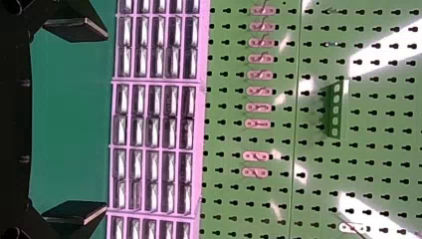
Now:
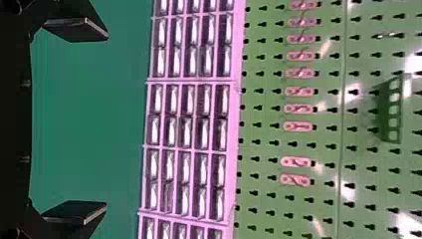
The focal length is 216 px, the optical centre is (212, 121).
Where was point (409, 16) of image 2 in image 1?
[349, 29]
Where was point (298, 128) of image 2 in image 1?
[258, 126]
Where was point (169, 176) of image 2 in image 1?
[137, 175]
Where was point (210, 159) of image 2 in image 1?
[177, 157]
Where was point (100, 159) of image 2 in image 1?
[64, 163]
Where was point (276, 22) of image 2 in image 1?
[239, 25]
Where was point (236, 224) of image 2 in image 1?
[202, 215]
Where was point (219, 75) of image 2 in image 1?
[185, 76]
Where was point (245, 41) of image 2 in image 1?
[210, 42]
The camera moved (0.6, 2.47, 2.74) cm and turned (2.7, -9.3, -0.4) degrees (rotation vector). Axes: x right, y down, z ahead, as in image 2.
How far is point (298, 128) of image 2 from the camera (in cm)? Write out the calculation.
In image 1: (258, 126)
Lens distortion: small
Without the rotation = (258, 126) rotated by (-2.7, 9.3, 0.4) degrees = (296, 137)
Parallax in y = 137 − 128 = 9 px, too small to triangulate
Estimated depth ≈ 59.8 cm
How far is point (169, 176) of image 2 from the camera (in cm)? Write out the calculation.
In image 1: (137, 175)
Lens distortion: small
Without the rotation = (137, 175) rotated by (-2.7, 9.3, 0.4) degrees = (173, 183)
Parallax in y = 183 − 176 = 7 px, too small to triangulate
Estimated depth ≈ 52.0 cm
